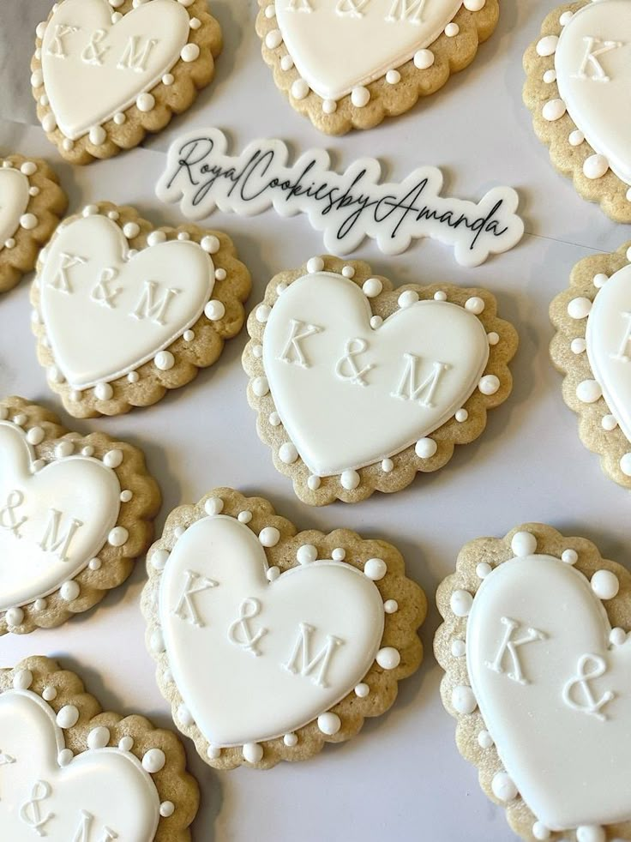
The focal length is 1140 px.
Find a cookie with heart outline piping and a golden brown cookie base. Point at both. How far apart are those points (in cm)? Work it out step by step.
Cookie with heart outline piping: pixel (275, 629), depth ≈ 29.3 cm
Golden brown cookie base: pixel (288, 560), depth ≈ 30.0 cm
Gap in the image plane ≈ 1.7 cm
Depth gap = 30.0 − 29.3 = 0.7 cm
Straight-line distance = √(gap in the image plane² + depth gap²) = √(1.7² + 0.7²) = 1.8 cm
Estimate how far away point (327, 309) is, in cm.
30.8
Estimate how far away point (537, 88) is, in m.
0.31
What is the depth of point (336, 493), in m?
0.30
